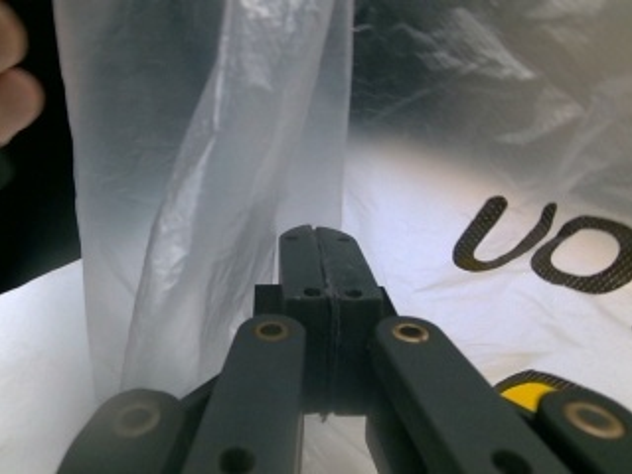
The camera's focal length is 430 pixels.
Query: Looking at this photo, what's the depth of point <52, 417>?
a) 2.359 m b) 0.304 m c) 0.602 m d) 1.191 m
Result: b) 0.304 m
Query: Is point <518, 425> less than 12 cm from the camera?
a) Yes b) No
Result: a) Yes
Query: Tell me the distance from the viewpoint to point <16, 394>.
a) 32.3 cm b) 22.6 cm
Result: a) 32.3 cm
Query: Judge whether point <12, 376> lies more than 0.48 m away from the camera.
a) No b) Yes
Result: a) No
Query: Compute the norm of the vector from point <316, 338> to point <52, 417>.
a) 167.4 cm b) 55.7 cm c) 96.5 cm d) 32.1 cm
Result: d) 32.1 cm
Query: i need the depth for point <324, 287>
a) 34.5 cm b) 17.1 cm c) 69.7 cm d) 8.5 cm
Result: d) 8.5 cm
